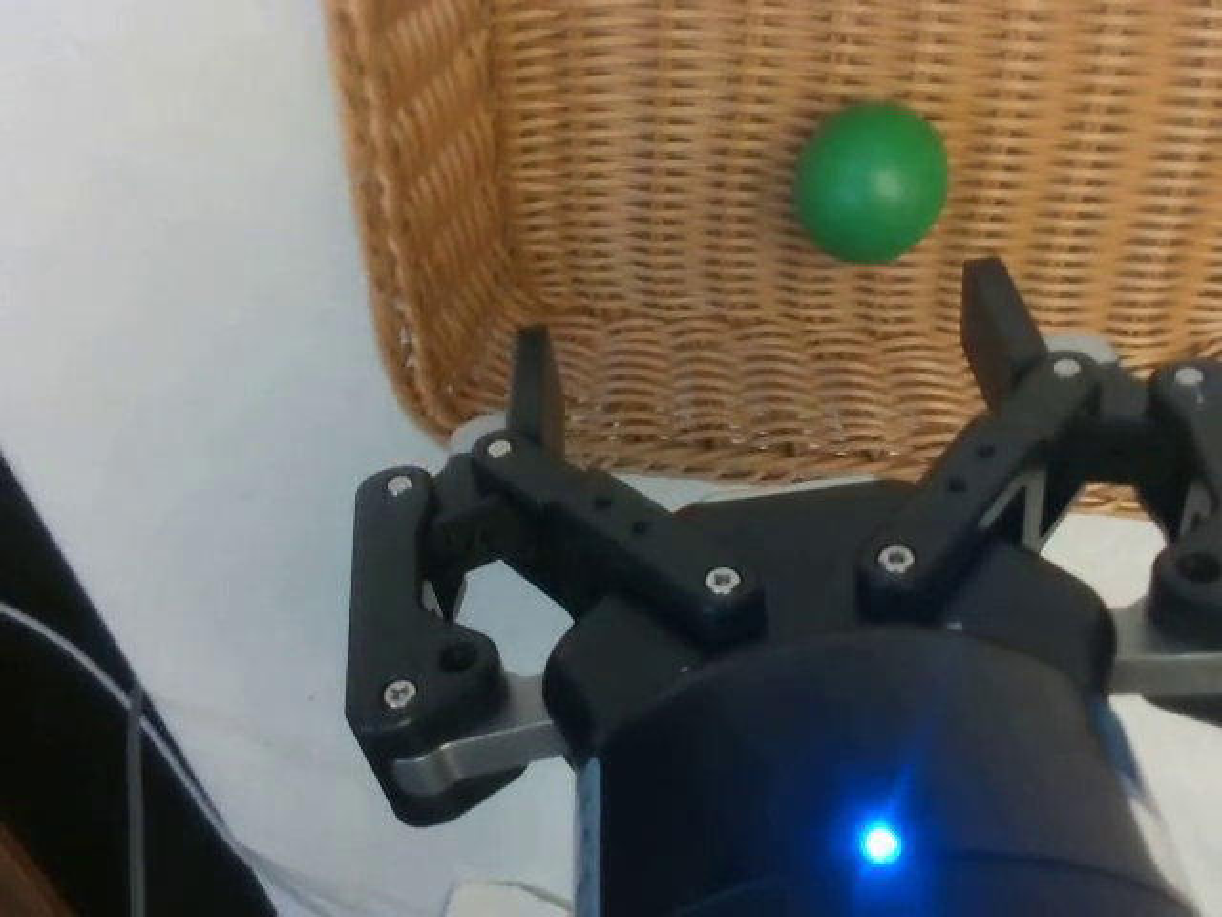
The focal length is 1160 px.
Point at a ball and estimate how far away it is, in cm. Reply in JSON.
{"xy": [871, 180], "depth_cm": 32.6}
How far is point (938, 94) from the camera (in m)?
0.341
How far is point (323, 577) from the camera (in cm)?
52.8
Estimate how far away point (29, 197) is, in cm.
41.8
